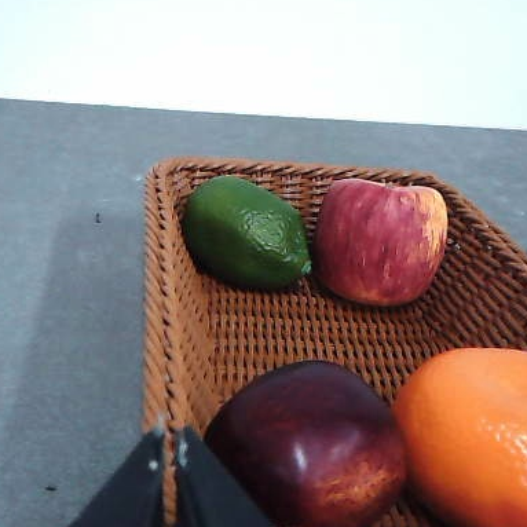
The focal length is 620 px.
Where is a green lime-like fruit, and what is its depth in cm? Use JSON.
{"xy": [245, 230], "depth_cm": 34.8}
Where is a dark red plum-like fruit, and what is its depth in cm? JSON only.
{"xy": [311, 443], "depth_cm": 19.7}
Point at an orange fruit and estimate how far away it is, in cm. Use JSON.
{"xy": [504, 441], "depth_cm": 20.6}
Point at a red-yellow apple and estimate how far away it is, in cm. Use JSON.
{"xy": [380, 240], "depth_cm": 33.0}
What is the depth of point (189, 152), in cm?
59.7
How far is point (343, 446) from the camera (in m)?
0.198
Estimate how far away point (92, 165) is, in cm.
55.1
